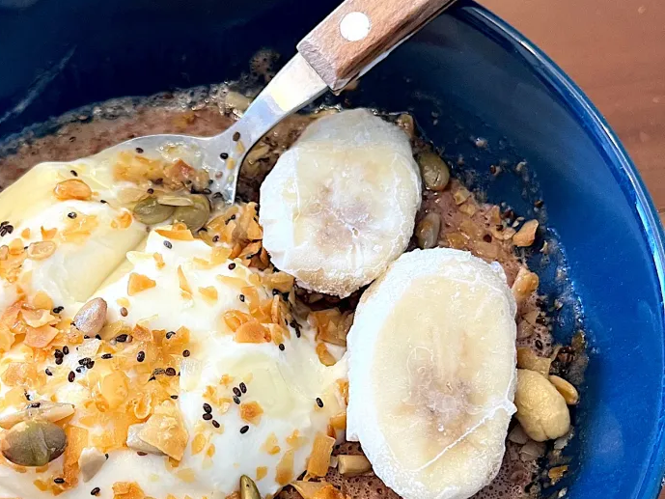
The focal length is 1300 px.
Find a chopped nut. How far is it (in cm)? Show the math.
Position in the image: (540, 406)
Edges: (521, 369), (555, 437)
Size in pixels = √((555 − 521)² + (437 − 369)²) = 76 px
Physical size ≈ 1.3 cm
Distance from the camera = focal length × physical size ÷ size in pixels = 1300 × 1.3 ÷ 76 = 22.2 cm
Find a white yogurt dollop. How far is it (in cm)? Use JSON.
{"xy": [137, 362], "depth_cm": 21.7}
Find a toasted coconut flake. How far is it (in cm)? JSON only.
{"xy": [160, 435], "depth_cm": 21.1}
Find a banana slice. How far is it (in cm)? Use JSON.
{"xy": [433, 374], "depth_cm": 21.3}
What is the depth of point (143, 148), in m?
0.246
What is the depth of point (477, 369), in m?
0.214
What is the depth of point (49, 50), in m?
0.238
